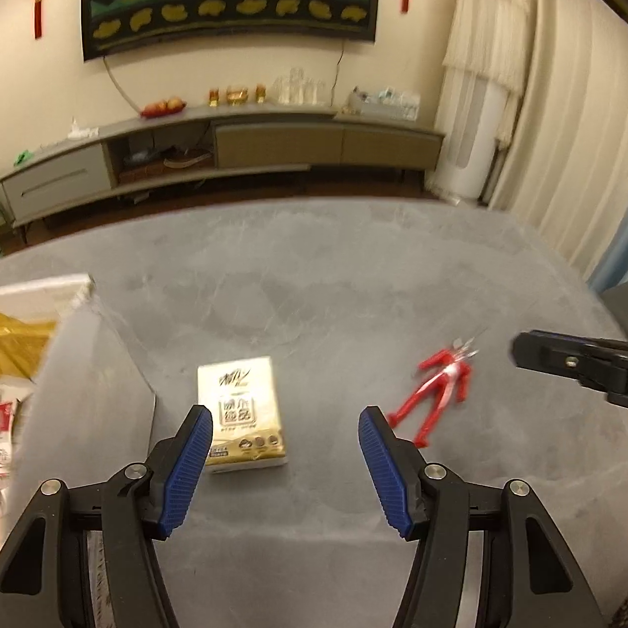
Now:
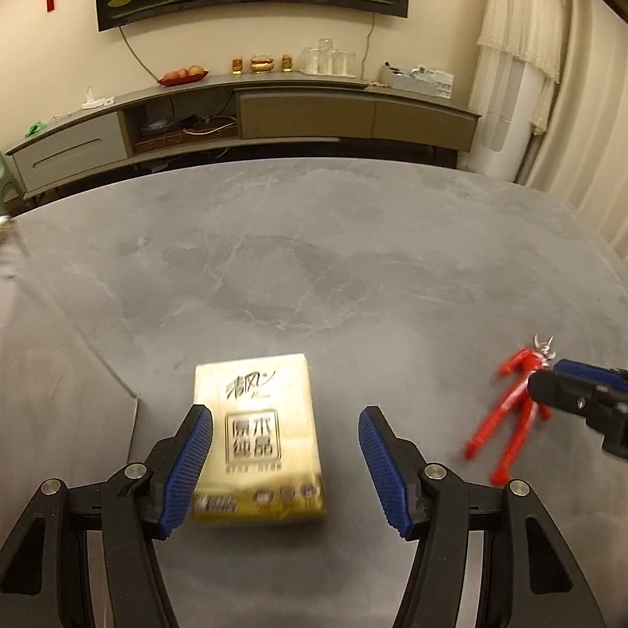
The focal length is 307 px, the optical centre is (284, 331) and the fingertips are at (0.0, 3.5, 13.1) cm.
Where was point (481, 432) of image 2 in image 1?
[399, 413]
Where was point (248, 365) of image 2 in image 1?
[232, 365]
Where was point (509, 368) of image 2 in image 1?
[429, 364]
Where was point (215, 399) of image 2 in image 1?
[212, 388]
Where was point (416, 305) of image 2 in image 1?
[356, 321]
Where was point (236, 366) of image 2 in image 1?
[224, 365]
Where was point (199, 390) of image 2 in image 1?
[200, 387]
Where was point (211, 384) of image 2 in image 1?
[208, 379]
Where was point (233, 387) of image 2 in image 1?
[223, 379]
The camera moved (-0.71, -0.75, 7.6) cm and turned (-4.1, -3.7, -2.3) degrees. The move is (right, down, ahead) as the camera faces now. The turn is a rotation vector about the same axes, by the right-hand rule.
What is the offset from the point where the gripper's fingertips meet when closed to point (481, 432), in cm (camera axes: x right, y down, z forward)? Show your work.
Match in image 1: (399, 413)
Lens distortion: too large to triangulate
Depth by eye ≈ 13.7 cm
Right of the camera ≈ 10.9 cm
Down from the camera ≈ 5.6 cm
Offset = (right, down, depth) − fingertips = (10.9, 5.6, 13.7) − (0.0, 3.5, 13.1) = (10.9, 2.1, 0.6) cm
Would closing now pinch that exact spot? no
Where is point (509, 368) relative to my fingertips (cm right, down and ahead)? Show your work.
Match in image 1: (429, 364)
Lens distortion: too large to triangulate
Depth by eye ≈ 16.0 cm
Right of the camera ≈ 14.7 cm
Down from the camera ≈ 2.4 cm
Offset = (right, down, depth) − fingertips = (14.7, 2.4, 16.0) − (0.0, 3.5, 13.1) = (14.7, -1.1, 2.9) cm
Would closing now pinch that exact spot? no
